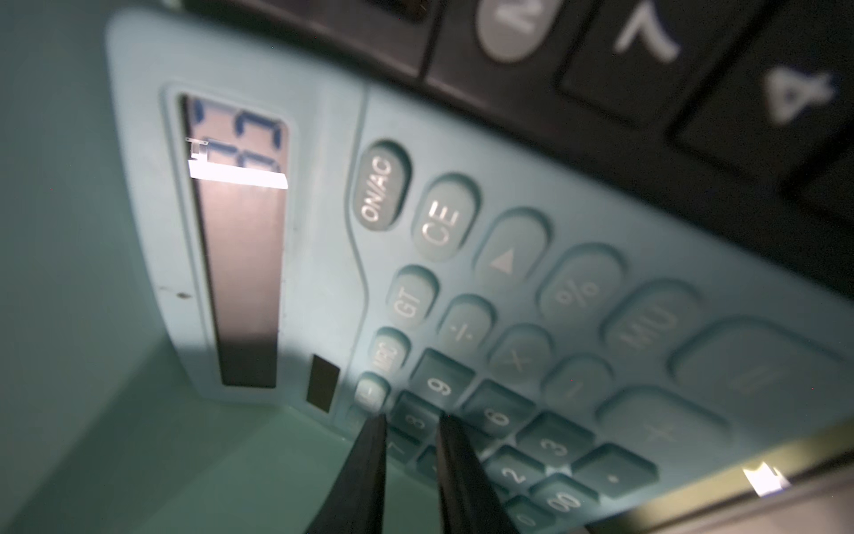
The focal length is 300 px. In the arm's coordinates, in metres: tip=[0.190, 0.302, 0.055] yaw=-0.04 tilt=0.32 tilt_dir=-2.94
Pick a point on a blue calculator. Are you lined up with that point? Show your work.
Blue calculator: at (461, 286)
Spot straight below the gripper: (418, 425)
Gap right in the image ≈ 0.010 m
Gap up in the image ≈ 0.052 m
Image right, in the arm's axes = (cos(yaw), sin(yaw)) = (cos(-0.04), sin(-0.04)) = (0.999, -0.040)
Image up, in the arm's axes = (-sin(yaw), cos(yaw)) = (0.040, 0.999)
Move = gap right × image right + gap up × image up = 0.010 × (0.999, -0.040) + 0.052 × (0.040, 0.999) = (0.012, 0.052) m
New position = tip + move = (0.190, 0.302) + (0.012, 0.052) = (0.202, 0.354) m
Distance to move = √(0.012² + 0.052²) = 0.053 m
Lined up (within 0.02 m)? 0.053 ≥ 0.02, so no
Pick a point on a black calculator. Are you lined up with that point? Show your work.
Black calculator: at (692, 82)
Spot straight below the gripper: (418, 425)
Gap right in the image ≈ 0.040 m
Gap up in the image ≈ 0.091 m
Image right, in the arm's axes = (cos(yaw), sin(yaw)) = (cos(-0.04), sin(-0.04)) = (0.999, -0.040)
Image up, in the arm's axes = (-sin(yaw), cos(yaw)) = (0.040, 0.999)
Move = gap right × image right + gap up × image up = 0.040 × (0.999, -0.040) + 0.091 × (0.040, 0.999) = (0.044, 0.089) m
New position = tip + move = (0.190, 0.302) + (0.044, 0.089) = (0.234, 0.391) m
Distance to move = √(0.044² + 0.089²) = 0.099 m
Lined up (within 0.02 m)? 0.099 ≥ 0.02, so no
